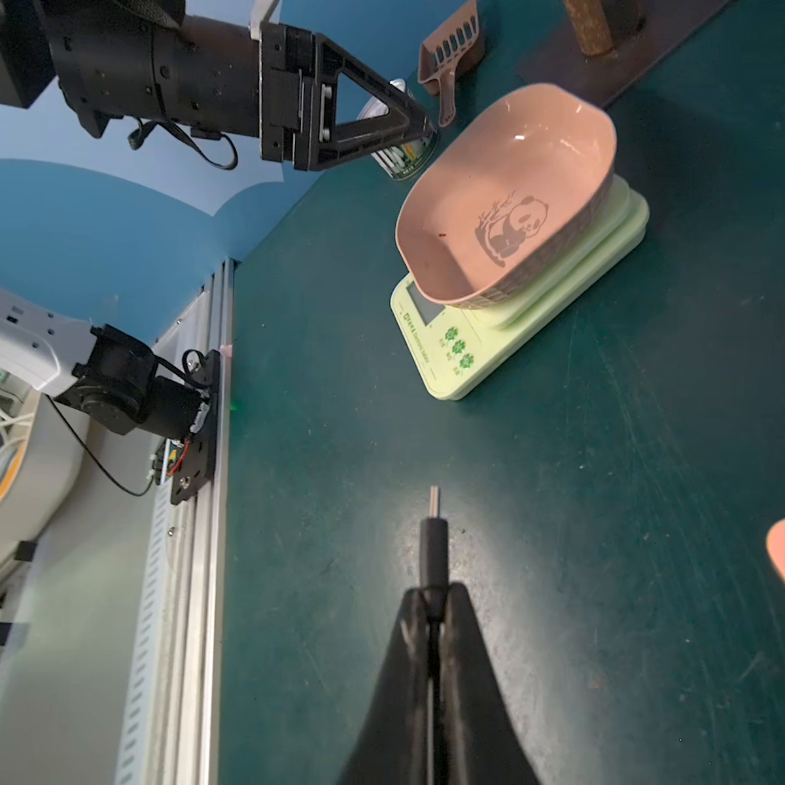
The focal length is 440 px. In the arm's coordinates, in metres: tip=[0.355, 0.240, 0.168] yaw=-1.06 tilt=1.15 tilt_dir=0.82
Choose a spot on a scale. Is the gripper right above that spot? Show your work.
Scale: at (462, 341)
Spot straight below the gripper: (621, 660)
Error right in the picture ≈ -0.065 m
Error up in the picture ≈ 0.188 m
Picture right, in the arm's axes = (cos(yaw), sin(yaw)) = (cos(-1.06), sin(-1.06)) = (0.489, -0.872)
Picture up, in the arm's axes = (-sin(yaw), cos(yaw)) = (0.872, 0.489)
Move = error right * picture right + error up * picture up = -0.065 * (0.489, -0.872) + 0.188 * (0.872, 0.489) = (0.132, 0.149) m
Target = tip + move = (0.355, 0.240) + (0.132, 0.149) = (0.487, 0.389) m
Length of the move = sqrt(0.132^2 + 0.149^2) = 0.199 m
Lined up (within 0.02 m)? 0.199 >= 0.02, so no
